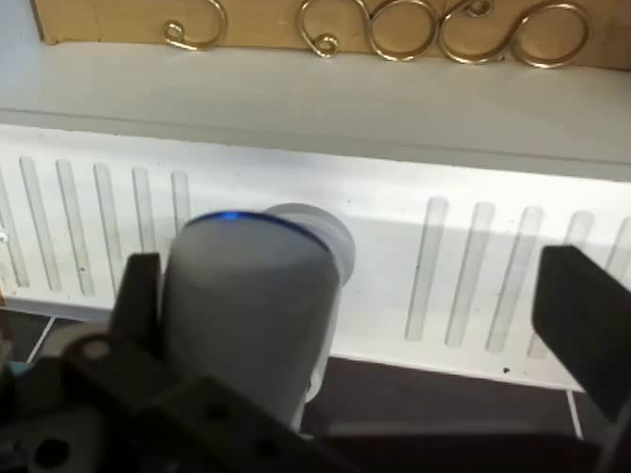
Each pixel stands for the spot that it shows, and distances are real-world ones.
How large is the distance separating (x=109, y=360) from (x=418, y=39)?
0.232 meters

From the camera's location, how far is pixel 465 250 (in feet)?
0.862

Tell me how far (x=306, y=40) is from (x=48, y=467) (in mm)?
235

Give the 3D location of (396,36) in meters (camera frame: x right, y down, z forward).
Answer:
(0.035, -0.087, 0.301)

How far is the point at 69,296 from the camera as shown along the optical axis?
1.062 feet

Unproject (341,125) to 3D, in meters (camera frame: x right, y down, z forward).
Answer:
(0.010, -0.042, 0.261)

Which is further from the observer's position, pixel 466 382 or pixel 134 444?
pixel 466 382

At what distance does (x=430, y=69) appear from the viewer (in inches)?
11.58

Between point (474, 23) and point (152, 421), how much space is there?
24.8 centimetres

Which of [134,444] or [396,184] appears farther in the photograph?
[396,184]

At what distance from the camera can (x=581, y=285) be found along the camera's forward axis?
149 mm

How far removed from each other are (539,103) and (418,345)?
0.358 ft

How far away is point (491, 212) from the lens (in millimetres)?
250

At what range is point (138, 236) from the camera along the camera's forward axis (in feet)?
0.951

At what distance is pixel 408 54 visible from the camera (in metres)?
0.302

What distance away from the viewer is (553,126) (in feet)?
0.852

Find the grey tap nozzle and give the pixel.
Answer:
(250, 311)

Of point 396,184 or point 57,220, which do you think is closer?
point 396,184
